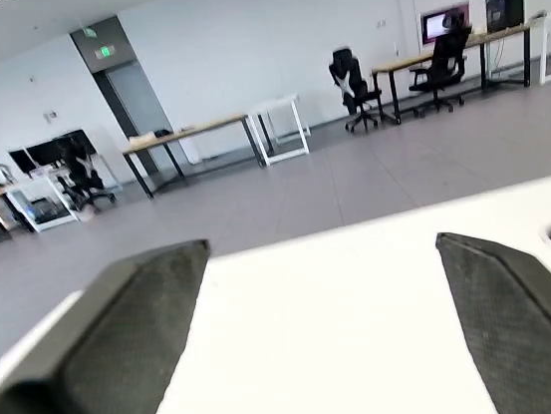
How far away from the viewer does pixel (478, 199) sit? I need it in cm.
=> 38.1 cm
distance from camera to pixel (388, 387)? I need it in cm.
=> 20.0 cm
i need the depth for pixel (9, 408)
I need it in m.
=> 0.044 m
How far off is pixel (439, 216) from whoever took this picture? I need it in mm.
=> 373 mm
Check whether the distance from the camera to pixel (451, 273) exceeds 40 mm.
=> yes
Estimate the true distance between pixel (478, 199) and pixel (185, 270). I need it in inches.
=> 16.5 in
